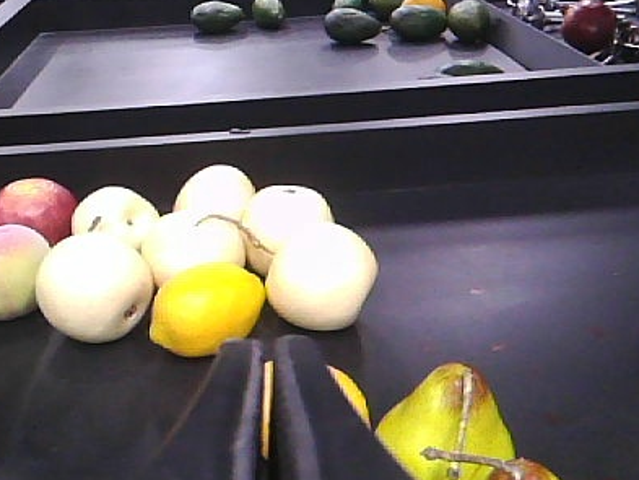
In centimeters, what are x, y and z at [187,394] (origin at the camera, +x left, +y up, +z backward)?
(9.2, -10.7, -56.1)

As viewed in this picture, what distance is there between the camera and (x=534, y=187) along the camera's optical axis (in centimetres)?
84.2

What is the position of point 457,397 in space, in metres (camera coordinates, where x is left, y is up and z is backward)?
(-0.070, -0.081, -0.427)

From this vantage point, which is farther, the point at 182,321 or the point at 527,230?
the point at 527,230

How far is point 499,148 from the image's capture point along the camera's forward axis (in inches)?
33.23

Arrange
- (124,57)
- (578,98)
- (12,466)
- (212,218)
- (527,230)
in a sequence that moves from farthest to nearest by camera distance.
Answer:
1. (124,57)
2. (578,98)
3. (527,230)
4. (212,218)
5. (12,466)

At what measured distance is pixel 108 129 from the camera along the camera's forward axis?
89.7 cm

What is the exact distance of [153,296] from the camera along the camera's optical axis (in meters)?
0.66

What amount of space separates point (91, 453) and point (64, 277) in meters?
0.14

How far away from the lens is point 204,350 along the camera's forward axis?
1.912 feet

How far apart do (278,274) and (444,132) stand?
308mm

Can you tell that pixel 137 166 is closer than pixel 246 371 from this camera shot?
No

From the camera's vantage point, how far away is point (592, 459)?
0.50 metres

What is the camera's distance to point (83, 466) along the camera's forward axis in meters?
0.50

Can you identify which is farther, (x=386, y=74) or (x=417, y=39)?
(x=417, y=39)

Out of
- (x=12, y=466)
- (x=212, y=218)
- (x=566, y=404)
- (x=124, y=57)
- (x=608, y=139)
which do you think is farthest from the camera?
(x=124, y=57)

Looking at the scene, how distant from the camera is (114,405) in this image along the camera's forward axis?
552 millimetres

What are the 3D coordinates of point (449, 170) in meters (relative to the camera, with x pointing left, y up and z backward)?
(-0.135, 0.073, -0.850)

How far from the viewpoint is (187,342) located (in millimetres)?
575

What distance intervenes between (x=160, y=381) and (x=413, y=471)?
22.2 centimetres

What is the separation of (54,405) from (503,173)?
1.699ft

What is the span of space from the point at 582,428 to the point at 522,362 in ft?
0.23

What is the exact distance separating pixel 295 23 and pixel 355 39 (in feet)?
0.71
